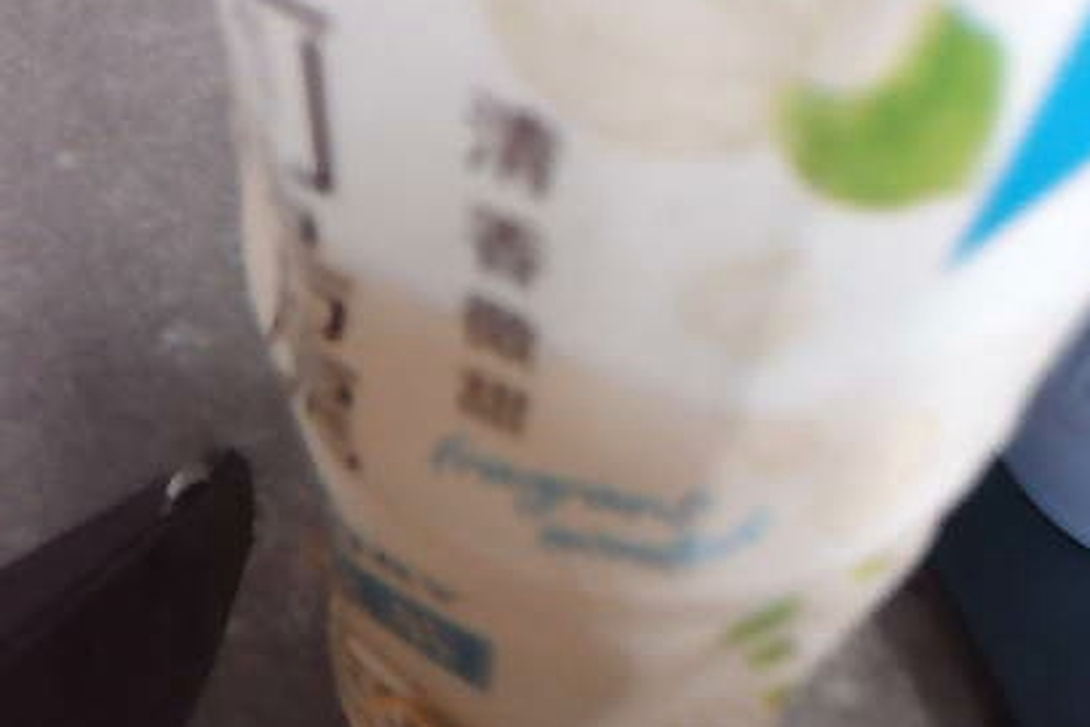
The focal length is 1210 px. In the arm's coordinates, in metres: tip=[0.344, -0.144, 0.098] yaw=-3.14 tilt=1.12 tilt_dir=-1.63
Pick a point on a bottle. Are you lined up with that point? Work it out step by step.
Bottle: pixel (634, 159)
Going straight down, the gripper lands at: (713, 478)
Error right in the picture ≈ -0.013 m
Error up in the picture ≈ -0.028 m, after correcting for the viewing angle (in raw pixels, the point is above the landing spot)
Picture right, in the arm's axes = (cos(yaw), sin(yaw)) = (cos(-3.14), sin(-3.14)) = (-1.000, -0.002)
Picture up, in the arm's axes = (-sin(yaw), cos(yaw)) = (0.002, -1.000)
Move = error right · picture right + error up · picture up = -0.013 · (-1.000, -0.002) + (-0.028) · (0.002, -1.000) = (0.013, 0.028) m
Goal = tip + move = (0.344, -0.144) + (0.013, 0.028) = (0.357, -0.116) m
Length of the move = √(0.013² + 0.028²) = 0.031 m
Lined up (within 0.02 m)? 0.031 ≥ 0.02, so no
